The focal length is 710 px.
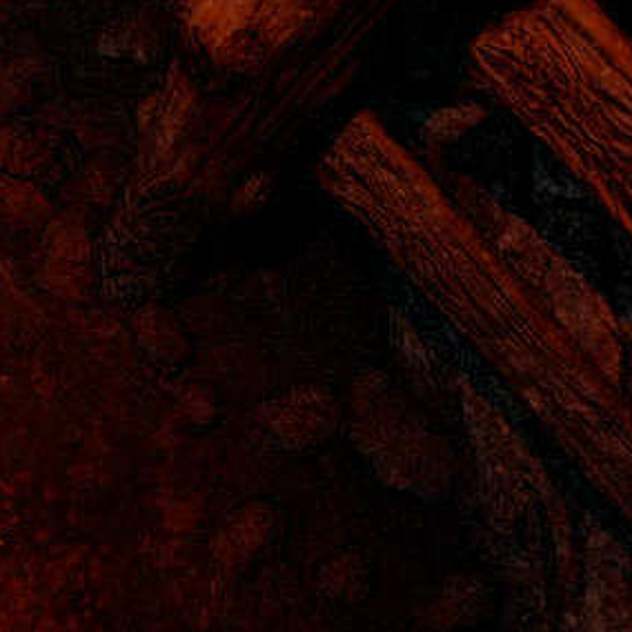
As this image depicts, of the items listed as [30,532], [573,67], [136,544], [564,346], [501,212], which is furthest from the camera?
[501,212]

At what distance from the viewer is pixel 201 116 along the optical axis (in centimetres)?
155

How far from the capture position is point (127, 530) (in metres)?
2.07

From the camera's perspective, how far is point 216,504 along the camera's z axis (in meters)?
2.27

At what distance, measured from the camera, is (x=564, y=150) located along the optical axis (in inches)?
58.7

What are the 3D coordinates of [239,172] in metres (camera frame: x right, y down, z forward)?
(-0.19, -0.34, 1.69)

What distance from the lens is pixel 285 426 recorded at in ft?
7.83

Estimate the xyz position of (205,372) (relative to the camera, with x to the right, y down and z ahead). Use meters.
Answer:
(-0.39, 0.20, 2.45)

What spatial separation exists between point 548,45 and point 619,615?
71.9 inches

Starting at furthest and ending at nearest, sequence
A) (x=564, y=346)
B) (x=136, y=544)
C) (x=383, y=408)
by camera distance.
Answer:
(x=383, y=408) → (x=136, y=544) → (x=564, y=346)

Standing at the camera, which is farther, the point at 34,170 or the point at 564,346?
the point at 34,170

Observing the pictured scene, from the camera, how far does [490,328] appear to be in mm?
1851

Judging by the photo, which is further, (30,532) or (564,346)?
(30,532)

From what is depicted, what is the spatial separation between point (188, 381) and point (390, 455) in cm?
77

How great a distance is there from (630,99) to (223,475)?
1.60 meters

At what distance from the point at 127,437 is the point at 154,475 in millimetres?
146

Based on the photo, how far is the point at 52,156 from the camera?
2367mm

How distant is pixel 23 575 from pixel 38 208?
1.20 m

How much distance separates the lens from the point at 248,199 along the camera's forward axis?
177 cm

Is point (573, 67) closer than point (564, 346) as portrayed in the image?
Yes

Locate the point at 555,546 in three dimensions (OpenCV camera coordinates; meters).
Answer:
(0.79, 0.78, 2.52)

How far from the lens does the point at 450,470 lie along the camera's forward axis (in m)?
2.55

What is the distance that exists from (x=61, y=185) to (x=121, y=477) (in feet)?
3.46
